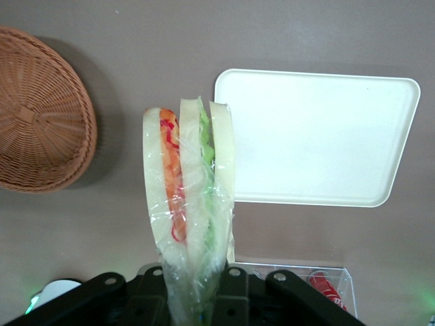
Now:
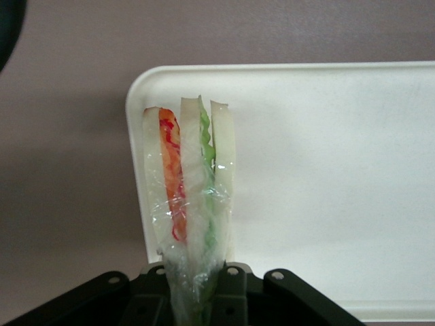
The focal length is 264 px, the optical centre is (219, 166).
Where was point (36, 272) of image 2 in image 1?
hidden
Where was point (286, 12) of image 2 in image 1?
[286, 49]
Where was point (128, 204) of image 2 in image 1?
hidden
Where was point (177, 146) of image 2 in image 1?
moved
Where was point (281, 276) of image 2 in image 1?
on the gripper
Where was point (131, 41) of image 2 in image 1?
[220, 56]
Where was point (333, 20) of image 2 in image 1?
[305, 54]
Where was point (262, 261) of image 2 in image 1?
[267, 168]
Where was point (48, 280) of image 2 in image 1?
hidden
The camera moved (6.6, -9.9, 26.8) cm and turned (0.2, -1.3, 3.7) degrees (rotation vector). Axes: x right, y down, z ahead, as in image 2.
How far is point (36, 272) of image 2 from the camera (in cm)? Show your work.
In image 1: hidden, so can't triangulate
Depth ≈ 28.2 cm
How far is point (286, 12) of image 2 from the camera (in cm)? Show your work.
In image 1: (286, 49)
Lens distortion: small
With the camera's turn undone = (286, 49) rotated by (-0.2, 1.3, -3.7) degrees = (285, 45)
Shift in y = 45 − 12 = 33 px
Pixels from centre = 45 − 166 = -121 px
Depth = (focal length × move down − pixels from centre × move ahead) ÷ shift = (264 × (-9.9) − (-121) × 26.8) ÷ 33 = (-2613.6 − (-3242.8)) ÷ 33 = 629.2 ÷ 33 = 19.1 cm
